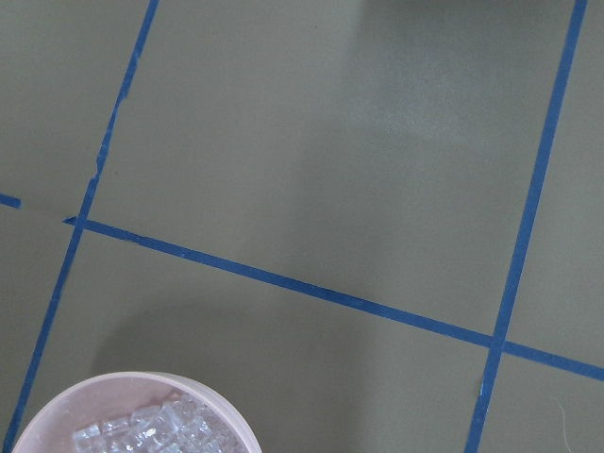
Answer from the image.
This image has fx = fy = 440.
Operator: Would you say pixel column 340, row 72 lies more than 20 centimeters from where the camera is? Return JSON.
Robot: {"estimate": true}
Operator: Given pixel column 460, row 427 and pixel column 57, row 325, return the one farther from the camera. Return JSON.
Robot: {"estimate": "pixel column 57, row 325"}
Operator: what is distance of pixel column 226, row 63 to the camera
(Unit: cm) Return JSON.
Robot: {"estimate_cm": 43.5}
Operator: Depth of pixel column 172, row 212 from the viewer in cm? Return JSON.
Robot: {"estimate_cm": 42.3}
